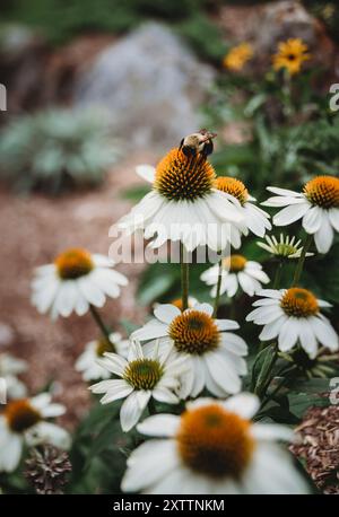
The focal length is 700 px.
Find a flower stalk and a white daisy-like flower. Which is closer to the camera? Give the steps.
Flower stalk: at (184, 277), depth ≈ 46.6 cm
White daisy-like flower: at (214, 452), depth ≈ 34.8 cm
Depths: 34.8 < 46.6
Closer to the camera: white daisy-like flower
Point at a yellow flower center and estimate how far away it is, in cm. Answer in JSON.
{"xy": [215, 441], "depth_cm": 34.8}
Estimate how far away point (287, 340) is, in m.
0.416
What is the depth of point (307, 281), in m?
0.629
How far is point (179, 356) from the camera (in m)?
0.417
